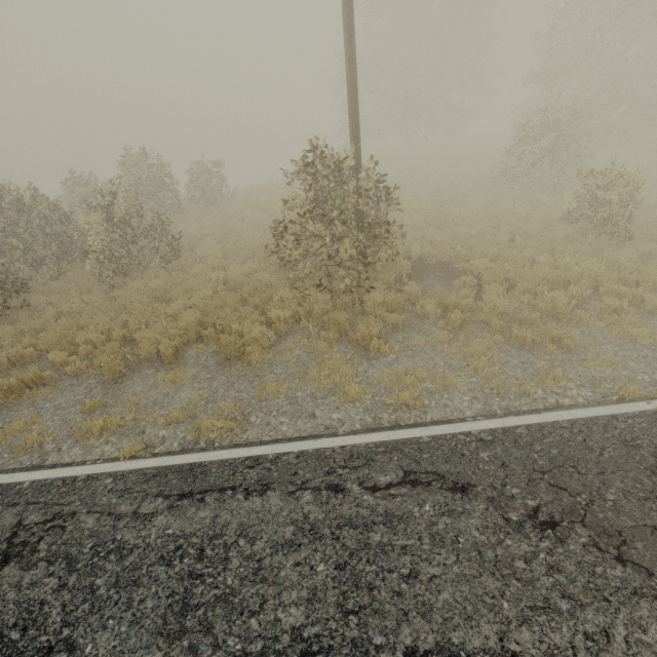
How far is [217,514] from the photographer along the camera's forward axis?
4039 mm

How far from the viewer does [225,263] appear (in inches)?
436

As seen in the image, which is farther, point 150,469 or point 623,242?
point 623,242

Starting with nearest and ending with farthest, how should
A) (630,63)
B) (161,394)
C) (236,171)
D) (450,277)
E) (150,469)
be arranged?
1. (150,469)
2. (161,394)
3. (450,277)
4. (630,63)
5. (236,171)

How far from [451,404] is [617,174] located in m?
9.40

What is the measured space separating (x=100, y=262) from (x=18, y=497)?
794 cm

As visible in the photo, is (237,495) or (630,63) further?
(630,63)

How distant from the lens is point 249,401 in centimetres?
590

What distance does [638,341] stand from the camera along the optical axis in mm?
6090

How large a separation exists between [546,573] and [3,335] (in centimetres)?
1212

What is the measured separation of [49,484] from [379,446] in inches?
188

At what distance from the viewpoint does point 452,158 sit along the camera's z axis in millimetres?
23781

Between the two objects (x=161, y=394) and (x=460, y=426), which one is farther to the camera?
(x=161, y=394)

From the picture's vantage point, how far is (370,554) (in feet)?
11.4

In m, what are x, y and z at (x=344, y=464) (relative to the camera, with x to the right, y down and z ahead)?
(0.22, 1.85, 4.46)

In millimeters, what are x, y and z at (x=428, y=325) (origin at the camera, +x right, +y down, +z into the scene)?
(2214, -57, 7266)

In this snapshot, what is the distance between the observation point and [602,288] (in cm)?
738

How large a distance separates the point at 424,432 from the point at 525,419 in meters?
1.48

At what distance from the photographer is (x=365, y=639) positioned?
9.55 ft

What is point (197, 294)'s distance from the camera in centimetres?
966

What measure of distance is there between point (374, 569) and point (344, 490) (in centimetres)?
92

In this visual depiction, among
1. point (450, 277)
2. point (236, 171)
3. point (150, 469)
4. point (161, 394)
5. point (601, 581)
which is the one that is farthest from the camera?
point (236, 171)

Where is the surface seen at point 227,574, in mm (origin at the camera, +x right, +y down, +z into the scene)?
(-1068, 2598, 3471)
